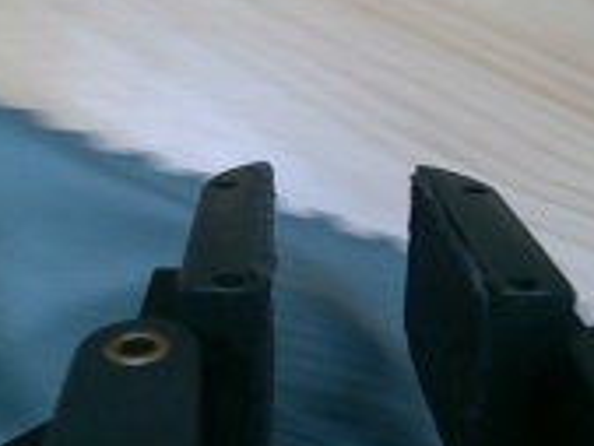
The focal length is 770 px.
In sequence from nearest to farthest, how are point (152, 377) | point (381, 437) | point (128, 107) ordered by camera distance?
point (152, 377) < point (381, 437) < point (128, 107)

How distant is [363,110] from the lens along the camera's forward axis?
0.168m

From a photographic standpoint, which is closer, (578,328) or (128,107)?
(578,328)

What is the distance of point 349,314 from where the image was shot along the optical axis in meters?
0.149

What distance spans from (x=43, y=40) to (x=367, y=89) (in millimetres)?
74

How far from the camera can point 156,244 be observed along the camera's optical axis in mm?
152

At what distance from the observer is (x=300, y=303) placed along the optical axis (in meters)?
0.149

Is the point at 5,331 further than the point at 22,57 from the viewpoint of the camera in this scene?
No

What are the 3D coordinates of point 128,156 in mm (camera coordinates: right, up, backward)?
(-36, 14, -160)

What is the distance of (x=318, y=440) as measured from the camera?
0.139 m

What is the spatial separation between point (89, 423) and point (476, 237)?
0.150 feet

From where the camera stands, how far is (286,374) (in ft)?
0.470

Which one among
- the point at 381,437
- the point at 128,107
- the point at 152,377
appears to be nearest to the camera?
the point at 152,377

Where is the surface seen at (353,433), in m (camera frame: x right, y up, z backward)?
(0.010, -0.038, -0.140)

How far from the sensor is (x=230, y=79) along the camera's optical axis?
6.68 inches

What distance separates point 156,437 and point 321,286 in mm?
93

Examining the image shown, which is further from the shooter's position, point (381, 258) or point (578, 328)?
point (381, 258)

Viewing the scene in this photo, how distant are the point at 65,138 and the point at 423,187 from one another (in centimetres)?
9.2

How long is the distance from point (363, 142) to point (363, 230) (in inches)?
0.81

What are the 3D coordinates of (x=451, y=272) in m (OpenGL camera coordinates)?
(0.017, -0.005, -0.085)

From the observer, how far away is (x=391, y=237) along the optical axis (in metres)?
0.156

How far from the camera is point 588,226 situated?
0.523 ft
